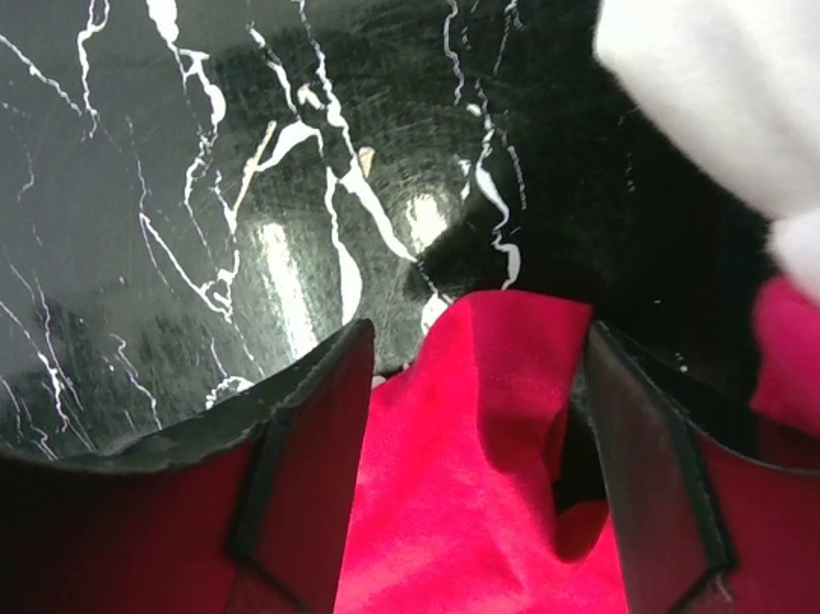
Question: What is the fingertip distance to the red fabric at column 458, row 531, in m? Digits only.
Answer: 0.062

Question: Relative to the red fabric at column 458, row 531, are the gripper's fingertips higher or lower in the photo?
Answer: higher

